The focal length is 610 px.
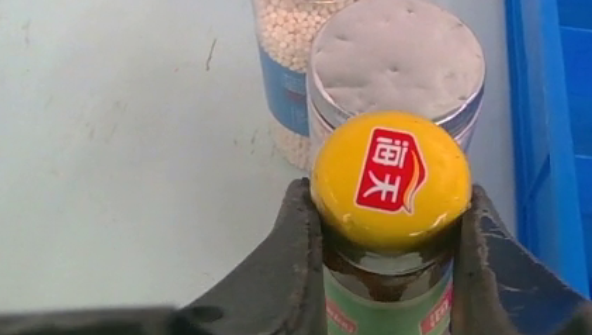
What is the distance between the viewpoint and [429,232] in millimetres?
111

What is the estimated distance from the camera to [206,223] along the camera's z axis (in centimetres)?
33.0

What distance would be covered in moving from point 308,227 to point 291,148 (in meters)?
0.218

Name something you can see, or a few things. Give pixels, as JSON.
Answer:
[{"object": "red sauce bottle", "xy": [391, 272]}]

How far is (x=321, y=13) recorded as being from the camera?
0.762ft

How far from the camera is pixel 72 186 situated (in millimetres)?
347

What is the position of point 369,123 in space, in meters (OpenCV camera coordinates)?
(0.016, -0.009, 0.127)

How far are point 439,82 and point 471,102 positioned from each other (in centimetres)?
1.2

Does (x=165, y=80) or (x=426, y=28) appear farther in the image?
(x=165, y=80)

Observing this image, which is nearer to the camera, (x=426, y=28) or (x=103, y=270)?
(x=426, y=28)

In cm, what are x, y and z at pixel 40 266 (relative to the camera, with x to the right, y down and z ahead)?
(-12.2, 4.8, 32.5)

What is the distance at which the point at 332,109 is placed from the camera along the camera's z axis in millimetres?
183

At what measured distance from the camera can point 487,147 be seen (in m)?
0.341

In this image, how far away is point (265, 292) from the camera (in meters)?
0.087

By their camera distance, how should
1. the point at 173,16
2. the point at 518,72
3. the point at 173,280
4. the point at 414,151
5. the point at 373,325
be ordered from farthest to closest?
the point at 173,16, the point at 518,72, the point at 173,280, the point at 414,151, the point at 373,325

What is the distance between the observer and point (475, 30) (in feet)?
1.275

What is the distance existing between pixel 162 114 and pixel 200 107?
0.022m
